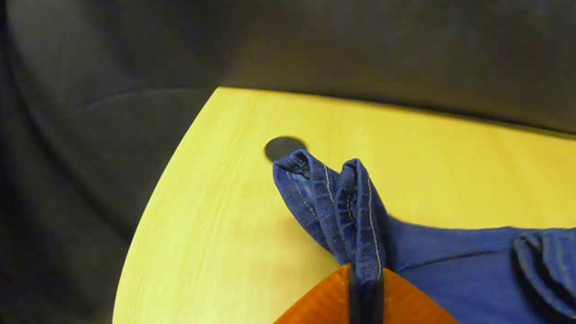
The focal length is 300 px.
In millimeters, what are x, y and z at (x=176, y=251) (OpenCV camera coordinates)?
(-112, 95, 256)

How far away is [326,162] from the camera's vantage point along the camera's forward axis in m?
0.340

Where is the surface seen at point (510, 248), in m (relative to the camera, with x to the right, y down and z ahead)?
(0.217, 0.107, 0.220)

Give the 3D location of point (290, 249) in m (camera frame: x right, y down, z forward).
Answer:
(-0.001, 0.091, 0.258)

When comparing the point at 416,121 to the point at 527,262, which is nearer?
the point at 527,262

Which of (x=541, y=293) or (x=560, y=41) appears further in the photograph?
(x=560, y=41)

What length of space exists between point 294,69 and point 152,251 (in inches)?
12.26

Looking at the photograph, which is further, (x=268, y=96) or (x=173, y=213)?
(x=268, y=96)

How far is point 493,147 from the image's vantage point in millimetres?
348

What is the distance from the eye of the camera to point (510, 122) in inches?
15.13

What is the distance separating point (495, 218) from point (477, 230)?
0.126 ft

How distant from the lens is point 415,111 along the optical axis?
0.417m

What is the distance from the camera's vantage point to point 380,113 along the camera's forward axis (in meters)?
0.414

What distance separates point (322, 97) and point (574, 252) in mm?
416

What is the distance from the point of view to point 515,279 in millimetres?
193

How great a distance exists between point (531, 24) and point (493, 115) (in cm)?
19.0

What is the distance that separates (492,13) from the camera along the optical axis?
0.786ft

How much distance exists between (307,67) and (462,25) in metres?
0.215

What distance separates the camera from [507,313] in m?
0.171

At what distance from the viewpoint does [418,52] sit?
319 mm

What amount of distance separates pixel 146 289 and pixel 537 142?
58.8 centimetres
